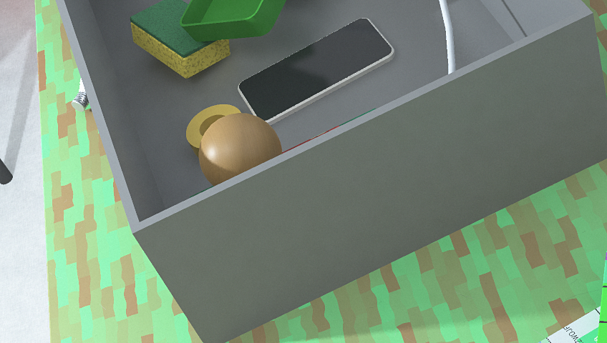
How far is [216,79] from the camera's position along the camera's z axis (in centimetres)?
127.1

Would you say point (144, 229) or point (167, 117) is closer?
point (144, 229)

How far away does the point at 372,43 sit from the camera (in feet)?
4.008

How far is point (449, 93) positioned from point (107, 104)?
0.341 m

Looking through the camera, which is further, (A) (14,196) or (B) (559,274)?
(A) (14,196)

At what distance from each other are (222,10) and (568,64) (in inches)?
16.98

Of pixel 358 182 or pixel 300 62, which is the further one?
pixel 300 62

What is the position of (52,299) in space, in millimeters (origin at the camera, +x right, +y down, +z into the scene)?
(-241, 123, 1133)

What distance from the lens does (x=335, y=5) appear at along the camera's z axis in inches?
50.94

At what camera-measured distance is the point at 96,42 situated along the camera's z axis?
1285 mm

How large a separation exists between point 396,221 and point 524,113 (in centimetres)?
14.1

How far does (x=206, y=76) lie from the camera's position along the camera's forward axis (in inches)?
50.37

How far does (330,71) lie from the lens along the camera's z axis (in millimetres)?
1212

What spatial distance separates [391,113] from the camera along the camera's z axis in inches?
36.42

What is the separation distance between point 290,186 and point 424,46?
0.331 m

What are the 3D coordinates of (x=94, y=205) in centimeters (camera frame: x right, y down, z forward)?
(-21.3, 3.5, 120.2)

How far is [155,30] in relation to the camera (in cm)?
127.1

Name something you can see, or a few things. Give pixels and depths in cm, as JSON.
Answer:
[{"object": "sponge", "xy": [174, 39], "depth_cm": 125.7}]
